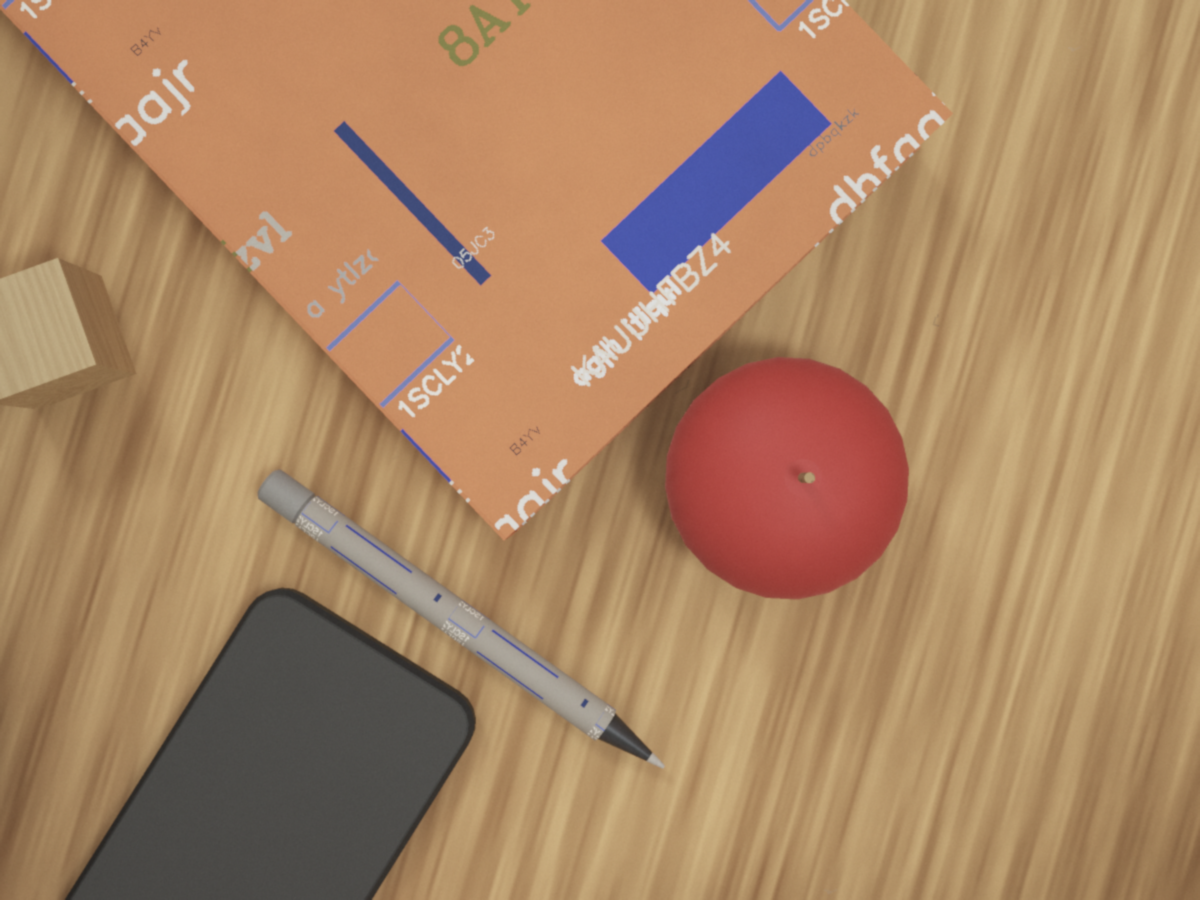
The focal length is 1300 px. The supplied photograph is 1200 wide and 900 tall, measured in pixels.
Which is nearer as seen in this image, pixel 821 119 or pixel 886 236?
pixel 821 119

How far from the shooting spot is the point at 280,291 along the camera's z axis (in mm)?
338

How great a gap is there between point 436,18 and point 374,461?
122 mm

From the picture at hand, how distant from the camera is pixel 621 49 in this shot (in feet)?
1.113

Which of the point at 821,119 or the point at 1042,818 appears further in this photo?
the point at 1042,818

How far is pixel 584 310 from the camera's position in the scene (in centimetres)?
33.8

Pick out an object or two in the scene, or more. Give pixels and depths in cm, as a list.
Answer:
- pen (450,614): 36.0 cm

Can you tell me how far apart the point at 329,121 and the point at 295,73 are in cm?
1.5

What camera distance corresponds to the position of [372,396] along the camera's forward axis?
1.106ft

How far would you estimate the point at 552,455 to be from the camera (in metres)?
0.337

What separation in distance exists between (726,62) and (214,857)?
25.7 centimetres

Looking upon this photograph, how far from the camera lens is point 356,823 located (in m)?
0.361

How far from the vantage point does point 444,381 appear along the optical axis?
33.7 centimetres

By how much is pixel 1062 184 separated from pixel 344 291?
0.674 feet

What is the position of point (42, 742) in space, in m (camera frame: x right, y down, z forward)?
(-0.159, 0.083, 0.370)

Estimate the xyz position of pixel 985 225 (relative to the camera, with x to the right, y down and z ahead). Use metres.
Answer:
(0.111, -0.064, 0.373)

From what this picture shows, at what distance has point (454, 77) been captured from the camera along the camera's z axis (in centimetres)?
33.9
